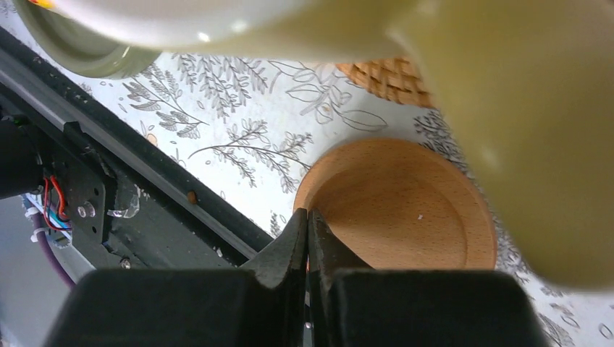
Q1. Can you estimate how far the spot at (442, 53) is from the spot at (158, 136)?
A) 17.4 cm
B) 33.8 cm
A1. A)

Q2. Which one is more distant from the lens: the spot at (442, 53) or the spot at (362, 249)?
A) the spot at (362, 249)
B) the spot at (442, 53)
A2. A)

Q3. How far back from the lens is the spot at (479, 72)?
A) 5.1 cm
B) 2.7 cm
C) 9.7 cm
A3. C)

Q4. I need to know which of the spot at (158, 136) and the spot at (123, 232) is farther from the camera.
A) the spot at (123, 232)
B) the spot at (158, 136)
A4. A)

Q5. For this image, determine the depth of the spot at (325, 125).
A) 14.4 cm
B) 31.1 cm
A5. A)

